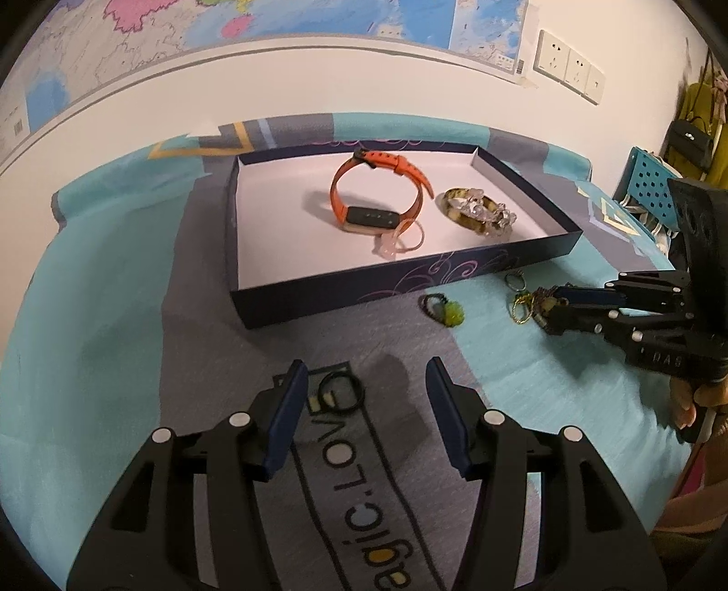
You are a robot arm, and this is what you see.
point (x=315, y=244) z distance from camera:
19.4 centimetres
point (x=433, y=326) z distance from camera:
16.2 centimetres
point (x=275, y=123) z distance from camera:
28.1 centimetres
